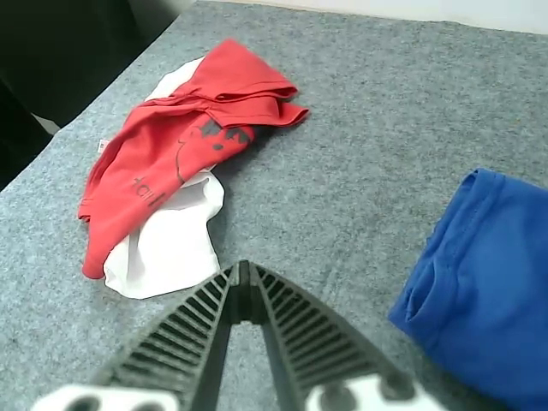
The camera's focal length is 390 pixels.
What's the camera depth reading for the white shirt seen at (172,245) in centimetres? Tell me briefly.
Answer: 32.1 centimeters or so.
Range to the spot at pixel (49,235) in centimetres? Tell me briefly.
Answer: Somewhere near 38.3 centimeters.
what depth is the red shirt seen at (183,145) at
[centimetres] Tell me briefly.
Answer: Approximately 36.5 centimeters.
